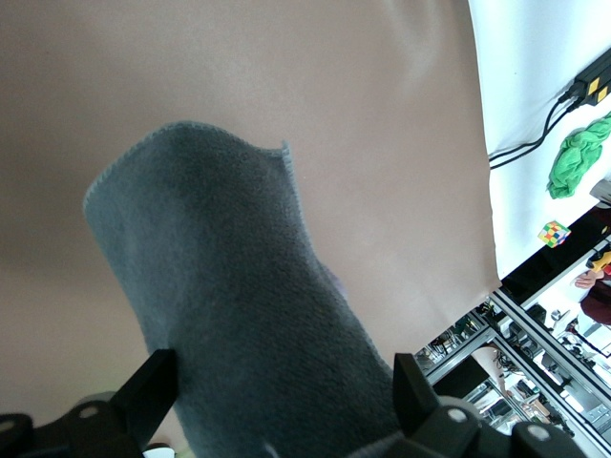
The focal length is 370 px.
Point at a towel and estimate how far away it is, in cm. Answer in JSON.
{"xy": [238, 314], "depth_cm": 14.5}
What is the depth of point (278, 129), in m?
0.45
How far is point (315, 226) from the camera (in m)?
0.61
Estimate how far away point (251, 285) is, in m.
0.15
